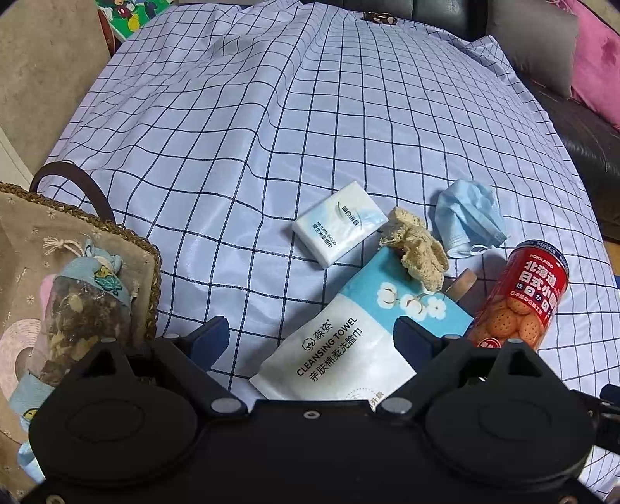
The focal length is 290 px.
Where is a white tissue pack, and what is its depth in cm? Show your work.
Location: (339, 223)
Edge pixels: (306, 247), (371, 198)
Size in the image = √((371 - 306)² + (247 - 198)²) = 81 px
Physical size ≈ 7.6 cm
Depth = focal length × physical size / size in the image = 290 × 7.6 / 81 = 27.2 cm
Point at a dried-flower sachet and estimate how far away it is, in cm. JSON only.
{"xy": [85, 295], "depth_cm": 12.6}
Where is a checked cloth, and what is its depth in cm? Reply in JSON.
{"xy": [271, 116], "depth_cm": 31.0}
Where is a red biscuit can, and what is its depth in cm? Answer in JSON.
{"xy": [523, 295], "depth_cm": 19.2}
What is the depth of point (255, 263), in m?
0.260
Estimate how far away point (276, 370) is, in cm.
18.6
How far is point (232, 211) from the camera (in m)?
0.252
